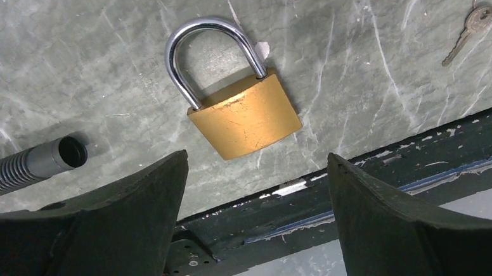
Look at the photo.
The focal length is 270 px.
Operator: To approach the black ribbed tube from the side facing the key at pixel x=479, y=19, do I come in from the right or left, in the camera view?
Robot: right
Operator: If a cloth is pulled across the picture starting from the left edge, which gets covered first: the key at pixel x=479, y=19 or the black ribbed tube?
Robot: the black ribbed tube
